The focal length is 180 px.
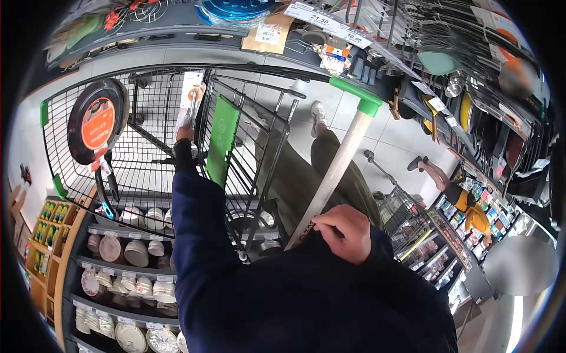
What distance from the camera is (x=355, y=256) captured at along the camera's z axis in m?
0.264

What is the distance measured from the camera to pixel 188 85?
51.6cm

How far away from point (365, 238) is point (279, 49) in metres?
0.910

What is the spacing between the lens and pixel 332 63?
2.785ft

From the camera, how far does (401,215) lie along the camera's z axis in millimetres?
1346

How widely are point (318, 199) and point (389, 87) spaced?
1.271 meters

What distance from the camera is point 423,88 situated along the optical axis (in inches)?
14.40

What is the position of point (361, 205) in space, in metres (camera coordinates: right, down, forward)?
(0.247, 0.071, 0.569)

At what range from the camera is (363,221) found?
255 mm

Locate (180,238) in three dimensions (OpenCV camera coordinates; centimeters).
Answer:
(-18.5, 9.5, 26.4)

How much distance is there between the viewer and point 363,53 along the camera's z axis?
33.68 inches

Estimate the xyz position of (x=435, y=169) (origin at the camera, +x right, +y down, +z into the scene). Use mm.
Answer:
(2301, -223, 2122)

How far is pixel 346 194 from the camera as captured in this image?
23.03 inches

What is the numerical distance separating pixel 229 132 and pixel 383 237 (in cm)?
51.4

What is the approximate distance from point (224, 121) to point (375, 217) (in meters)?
0.544

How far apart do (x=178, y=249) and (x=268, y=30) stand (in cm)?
94.6

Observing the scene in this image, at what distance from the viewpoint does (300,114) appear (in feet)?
4.011
